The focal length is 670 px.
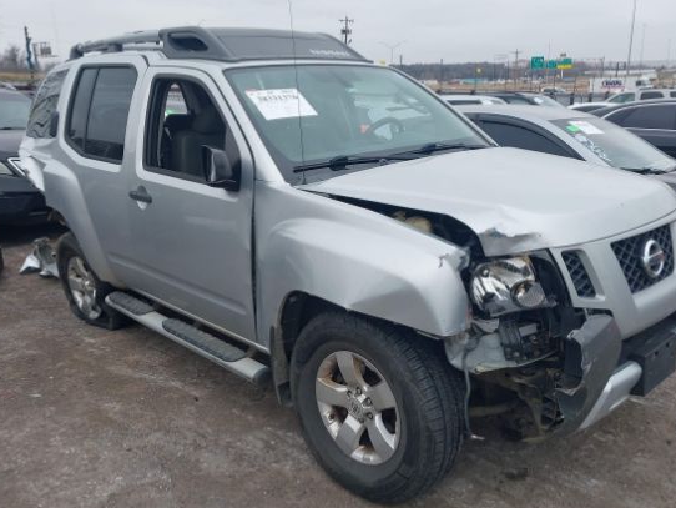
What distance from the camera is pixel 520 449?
11.2ft

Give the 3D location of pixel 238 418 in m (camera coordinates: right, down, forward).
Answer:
(-0.56, 0.93, 3.77)

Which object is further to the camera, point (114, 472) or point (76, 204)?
point (76, 204)

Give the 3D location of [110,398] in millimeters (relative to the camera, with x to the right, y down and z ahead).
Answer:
(-1375, 875, 4057)

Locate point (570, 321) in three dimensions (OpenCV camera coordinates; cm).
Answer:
(90, 26, 259)

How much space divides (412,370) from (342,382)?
53 cm

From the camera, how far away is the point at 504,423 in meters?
2.96

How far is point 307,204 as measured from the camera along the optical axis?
302 centimetres

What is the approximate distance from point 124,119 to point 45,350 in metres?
1.81

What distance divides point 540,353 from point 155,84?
271 cm

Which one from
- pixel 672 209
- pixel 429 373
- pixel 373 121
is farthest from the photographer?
pixel 373 121

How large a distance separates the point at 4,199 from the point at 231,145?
5050 millimetres

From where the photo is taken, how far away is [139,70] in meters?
4.14

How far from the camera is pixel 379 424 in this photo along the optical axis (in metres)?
2.88

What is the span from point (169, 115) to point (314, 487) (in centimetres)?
231

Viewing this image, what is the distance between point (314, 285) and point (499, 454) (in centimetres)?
136

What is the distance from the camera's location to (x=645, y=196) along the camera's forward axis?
302 centimetres

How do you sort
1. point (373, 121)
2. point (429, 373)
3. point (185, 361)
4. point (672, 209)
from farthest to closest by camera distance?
point (185, 361), point (373, 121), point (672, 209), point (429, 373)

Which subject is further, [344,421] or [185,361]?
[185,361]

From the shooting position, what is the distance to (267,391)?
4101mm

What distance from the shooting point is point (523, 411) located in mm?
2807

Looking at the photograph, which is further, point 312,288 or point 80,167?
point 80,167

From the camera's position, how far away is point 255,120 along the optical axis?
3.37 meters
